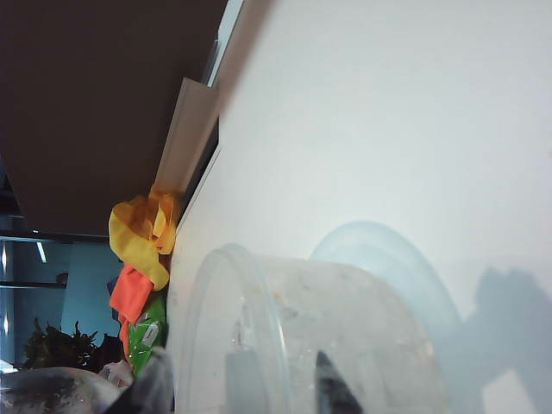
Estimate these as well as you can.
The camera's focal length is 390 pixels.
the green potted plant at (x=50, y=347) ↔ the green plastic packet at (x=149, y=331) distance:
295 mm
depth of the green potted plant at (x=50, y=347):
889 mm
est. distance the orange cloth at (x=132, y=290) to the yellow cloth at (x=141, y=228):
135 mm
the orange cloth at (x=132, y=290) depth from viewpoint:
859 mm
